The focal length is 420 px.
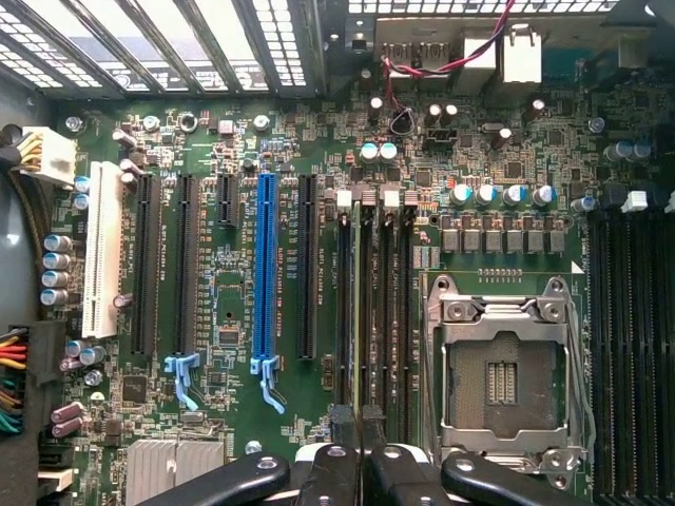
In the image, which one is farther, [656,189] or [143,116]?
[143,116]

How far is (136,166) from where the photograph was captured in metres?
0.214

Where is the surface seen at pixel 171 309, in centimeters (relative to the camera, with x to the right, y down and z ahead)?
(-8.4, 2.6, 21.1)

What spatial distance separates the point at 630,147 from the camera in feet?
0.663

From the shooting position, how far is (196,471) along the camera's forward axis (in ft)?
0.649

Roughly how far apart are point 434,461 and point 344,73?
19.9 centimetres

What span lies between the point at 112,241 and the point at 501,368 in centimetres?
20.3

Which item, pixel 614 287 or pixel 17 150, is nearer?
pixel 17 150

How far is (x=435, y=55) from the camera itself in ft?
0.653

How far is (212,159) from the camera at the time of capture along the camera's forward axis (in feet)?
0.708

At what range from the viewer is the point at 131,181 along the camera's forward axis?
0.206 meters

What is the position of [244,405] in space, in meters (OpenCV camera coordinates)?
(-0.046, 0.074, 0.207)

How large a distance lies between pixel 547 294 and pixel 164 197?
20.1 centimetres

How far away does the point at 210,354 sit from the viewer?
0.209m

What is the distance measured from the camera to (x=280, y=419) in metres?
0.206

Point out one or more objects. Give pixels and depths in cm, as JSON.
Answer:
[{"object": "square socket", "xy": [500, 374], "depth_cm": 20.2}]

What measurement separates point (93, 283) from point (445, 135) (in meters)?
0.187
